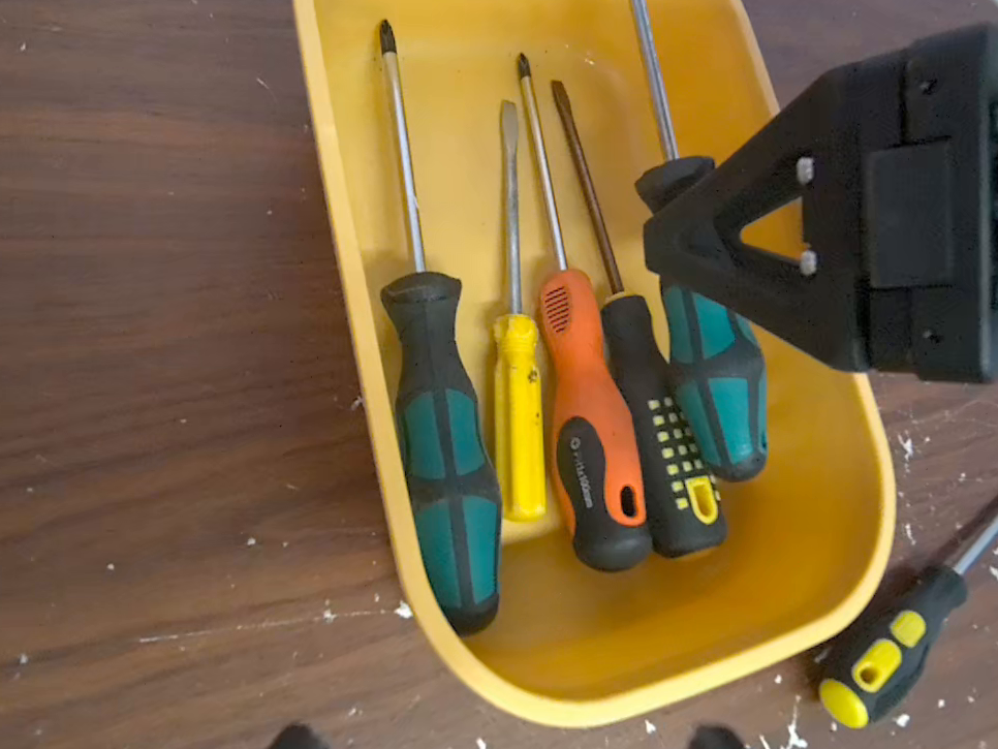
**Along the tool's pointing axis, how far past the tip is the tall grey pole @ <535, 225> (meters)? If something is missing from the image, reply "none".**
none

**What distance along the pointing axis separates the jaws from the orange-and-black screwdriver @ <589, 425> (meters)? If something is missing from the image, reply "none".**
0.136 m

